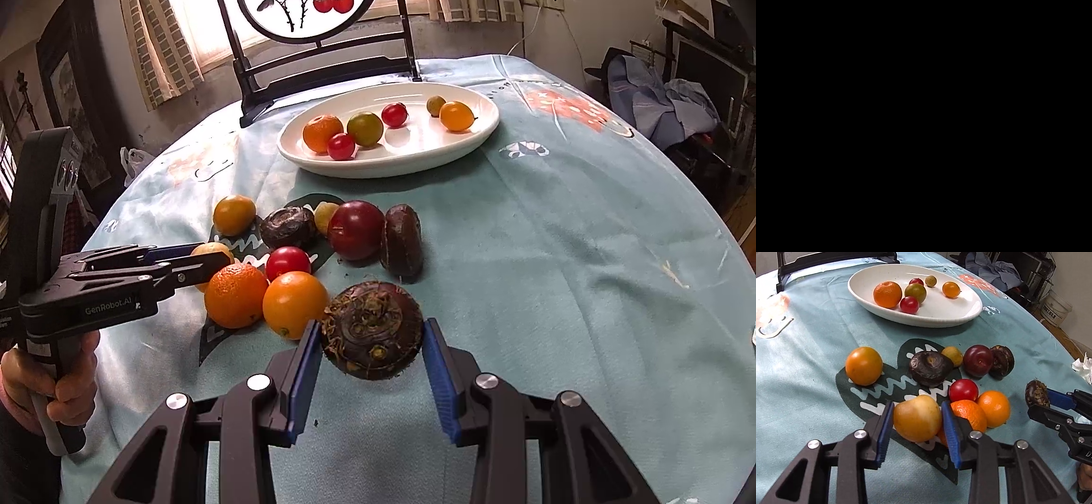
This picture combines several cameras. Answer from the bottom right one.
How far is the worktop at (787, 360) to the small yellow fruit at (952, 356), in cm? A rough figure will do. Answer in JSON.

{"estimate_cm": 21}

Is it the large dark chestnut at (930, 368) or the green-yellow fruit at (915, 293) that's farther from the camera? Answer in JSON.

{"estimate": "green-yellow fruit"}

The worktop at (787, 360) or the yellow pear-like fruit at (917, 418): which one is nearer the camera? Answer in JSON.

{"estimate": "yellow pear-like fruit"}

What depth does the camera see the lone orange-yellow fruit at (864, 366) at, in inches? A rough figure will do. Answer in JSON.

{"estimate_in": 6}

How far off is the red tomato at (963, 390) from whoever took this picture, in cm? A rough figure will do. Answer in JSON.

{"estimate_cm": 15}

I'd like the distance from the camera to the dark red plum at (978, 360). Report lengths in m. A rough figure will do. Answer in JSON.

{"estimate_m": 0.18}

